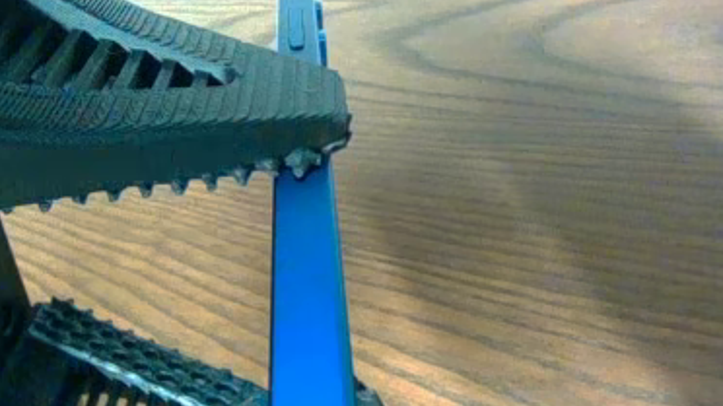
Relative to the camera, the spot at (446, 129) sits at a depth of 0.37 meters.
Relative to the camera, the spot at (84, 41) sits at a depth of 0.08 meters.
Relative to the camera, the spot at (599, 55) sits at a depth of 0.36 meters.
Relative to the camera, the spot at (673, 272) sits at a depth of 0.28 meters.
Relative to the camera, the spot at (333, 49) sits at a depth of 0.45 meters.
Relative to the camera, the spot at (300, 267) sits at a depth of 0.09 meters.
